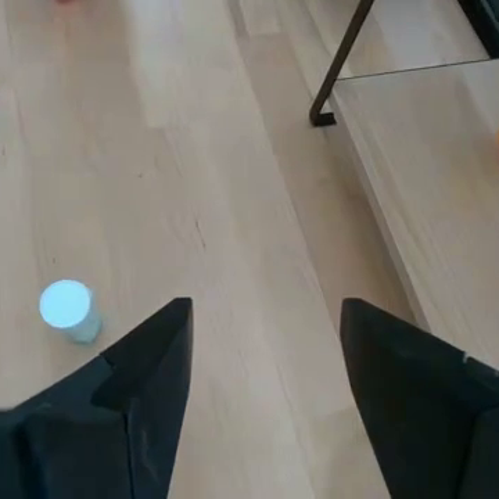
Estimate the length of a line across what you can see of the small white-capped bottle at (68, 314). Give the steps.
Physical span ≈ 2.6 cm
Opposite edges: (59, 330), (86, 287)
Span in pixels = √((86 − 59)² + (330 − 287)²) = 51 px
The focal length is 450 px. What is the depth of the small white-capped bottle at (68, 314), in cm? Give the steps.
Distance from the camera = focal length × physical span / span in pixels = 450 × 2.6 / 51 = 22.9 cm
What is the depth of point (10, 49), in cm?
36.6
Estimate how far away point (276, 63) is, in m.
0.39
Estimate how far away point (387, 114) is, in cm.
32.9
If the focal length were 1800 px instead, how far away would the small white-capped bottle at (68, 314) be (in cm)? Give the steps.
Distance from the camera = focal length × physical span / span in pixels = 1800 × 2.6 / 51 = 91.8 cm
